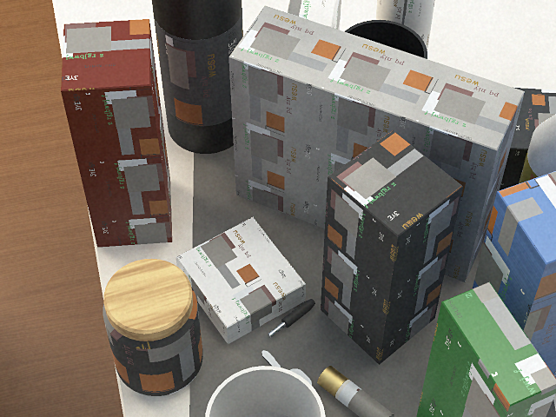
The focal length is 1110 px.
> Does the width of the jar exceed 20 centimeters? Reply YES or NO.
NO
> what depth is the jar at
About 82.1 centimeters from the camera.
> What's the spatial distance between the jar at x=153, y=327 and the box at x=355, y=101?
It's about 22.8 centimeters.
